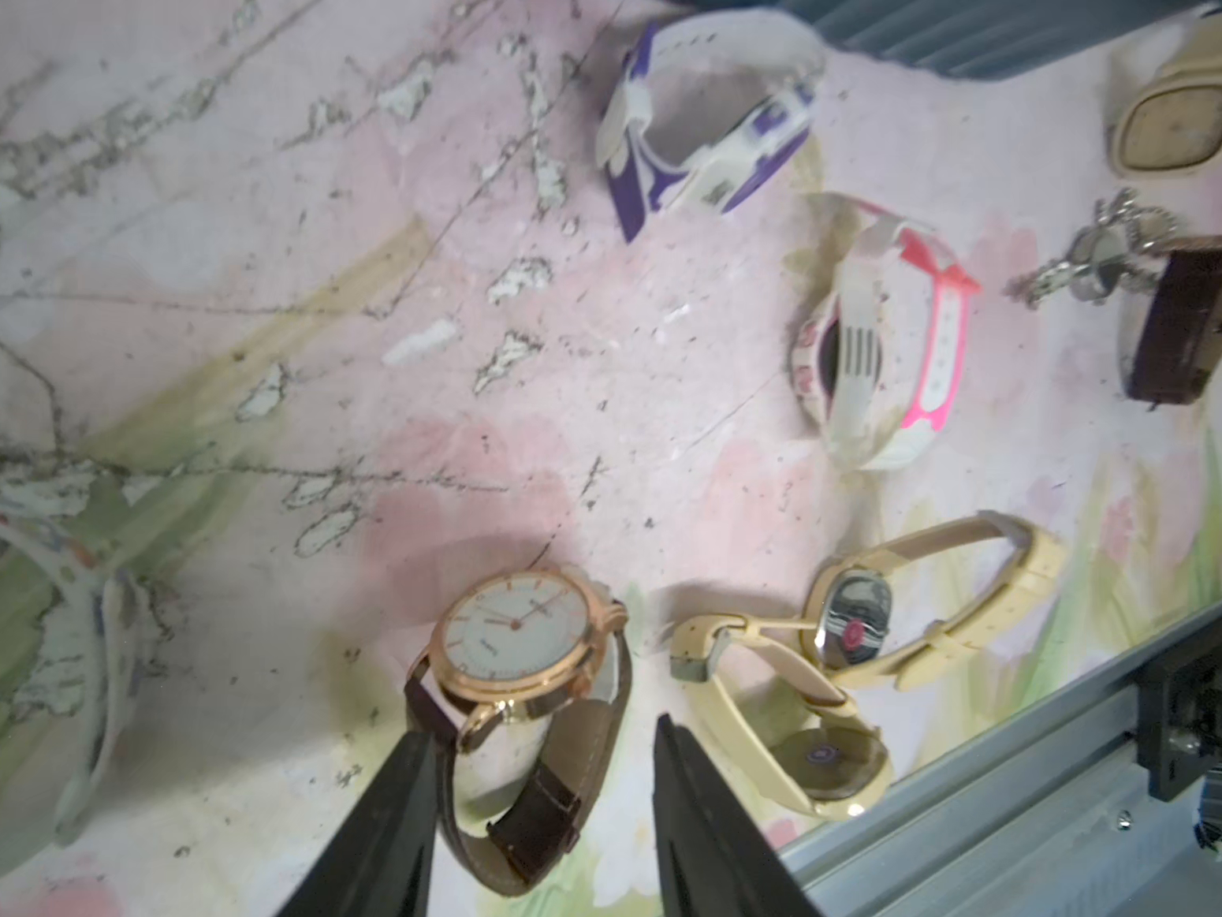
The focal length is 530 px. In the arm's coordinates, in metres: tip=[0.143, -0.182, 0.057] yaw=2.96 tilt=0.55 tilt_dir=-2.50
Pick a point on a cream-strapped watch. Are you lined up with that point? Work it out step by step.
Cream-strapped watch: at (848, 609)
Where the gripper would land: (524, 727)
Gap right in the picture ~ 0.128 m
Gap up in the picture ~ -0.004 m
Picture right, in the arm's axes = (cos(yaw), sin(yaw)) = (cos(2.96), sin(2.96)) = (-0.984, 0.181)
Picture up, in the arm's axes = (-sin(yaw), cos(yaw)) = (-0.181, -0.984)
Move = gap right * picture right + gap up * picture up = 0.128 * (-0.984, 0.181) + (-0.004) * (-0.181, -0.984) = (-0.125, 0.027) m
Goal = tip + move = (0.143, -0.182) + (-0.125, 0.027) = (0.018, -0.155) m
Distance to move = sqrt((-0.125)**2 + 0.027**2) = 0.128 m
Lined up (within 0.02 m)? 0.128 >= 0.02, so no
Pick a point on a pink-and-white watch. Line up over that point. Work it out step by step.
Pink-and-white watch: at (890, 320)
Where the gripper would land: (524, 727)
Gap right in the picture ~ 0.110 m
Gap up in the picture ~ 0.081 m
Picture right, in the arm's axes = (cos(yaw), sin(yaw)) = (cos(2.96), sin(2.96)) = (-0.984, 0.181)
Picture up, in the arm's axes = (-sin(yaw), cos(yaw)) = (-0.181, -0.984)
Move = gap right * picture right + gap up * picture up = 0.110 * (-0.984, 0.181) + 0.081 * (-0.181, -0.984) = (-0.123, -0.060) m
Goal = tip + move = (0.143, -0.182) + (-0.123, -0.060) = (0.020, -0.242) m
Distance to move = sqrt((-0.123)**2 + (-0.060)**2) = 0.137 m
Lined up to begin with (within 0.02 m)? 0.137 >= 0.02, so no
